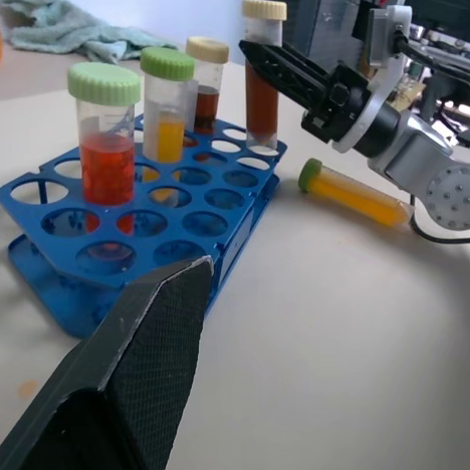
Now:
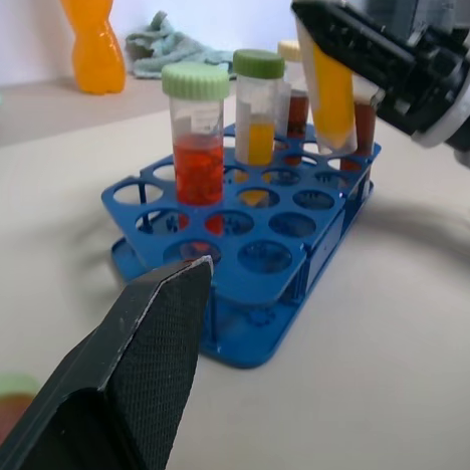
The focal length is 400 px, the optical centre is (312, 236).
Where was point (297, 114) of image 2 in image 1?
[206, 110]
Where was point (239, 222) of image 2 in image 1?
[152, 222]
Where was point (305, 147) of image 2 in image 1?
[214, 144]
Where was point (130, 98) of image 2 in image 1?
[9, 72]
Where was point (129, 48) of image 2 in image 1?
[3, 12]
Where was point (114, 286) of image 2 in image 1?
[16, 288]
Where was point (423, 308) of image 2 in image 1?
[324, 296]
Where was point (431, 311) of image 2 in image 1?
[331, 298]
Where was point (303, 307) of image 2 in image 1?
[216, 301]
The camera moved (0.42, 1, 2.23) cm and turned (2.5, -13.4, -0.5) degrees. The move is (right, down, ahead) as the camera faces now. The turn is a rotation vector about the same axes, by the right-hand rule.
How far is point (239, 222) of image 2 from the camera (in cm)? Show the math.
In image 1: (152, 222)
Lens distortion: small
With the camera's turn undone = (152, 222) rotated by (-2.5, 13.4, 0.5) degrees = (253, 239)
Parallax in y = 239 - 222 = 17 px
Pixels from centre = 239 - 236 = 3 px
Depth = (focal length * move down - pixels from centre * move ahead) / parallax = (400 * 1 - 3 * 2.23) / 17 = (400 - 6.69) / 17 = 393.31 / 17 = 23.1 cm
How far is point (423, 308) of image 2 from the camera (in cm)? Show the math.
In image 1: (324, 296)
Lens distortion: small
With the camera's turn undone = (324, 296) rotated by (-2.5, 13.4, 0.5) degrees = (420, 317)
Parallax in y = 317 - 308 = 9 px, too small to triangulate
Depth by eye ~ 24.9 cm
